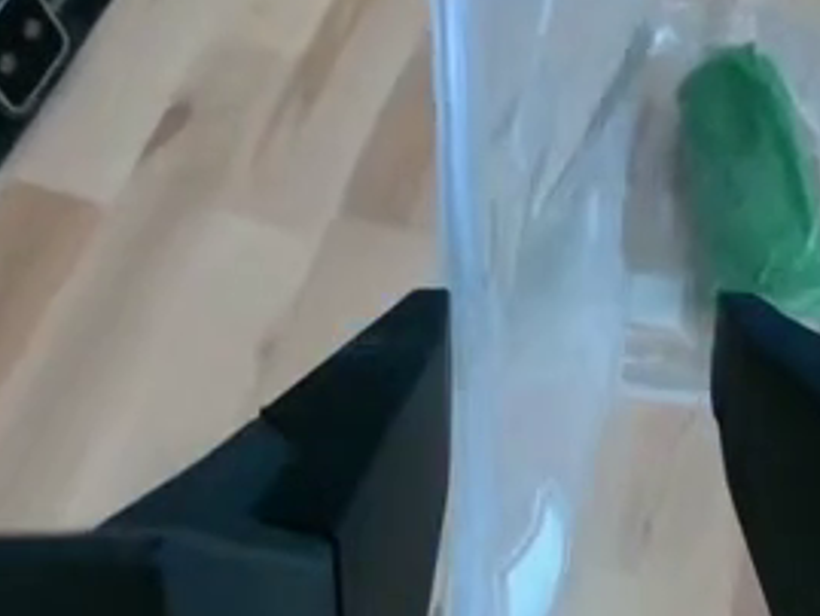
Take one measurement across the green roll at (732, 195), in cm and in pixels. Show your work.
Actual span ≈ 5.0 cm
Edges: (686, 208), (816, 174)
Apparent span = √((816 − 686)² + (208 − 174)²) = 134 px
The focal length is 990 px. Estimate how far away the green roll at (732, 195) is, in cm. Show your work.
Distance = focal length × actual span ÷ apparent span = 990 × 5.0 ÷ 134 = 36.9 cm
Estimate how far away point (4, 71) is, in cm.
38.9
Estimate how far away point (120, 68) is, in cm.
42.8
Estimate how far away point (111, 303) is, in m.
0.37
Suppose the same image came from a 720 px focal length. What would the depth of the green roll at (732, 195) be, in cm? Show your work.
Distance = focal length × actual span ÷ apparent span = 720 × 5.0 ÷ 134 = 26.9 cm
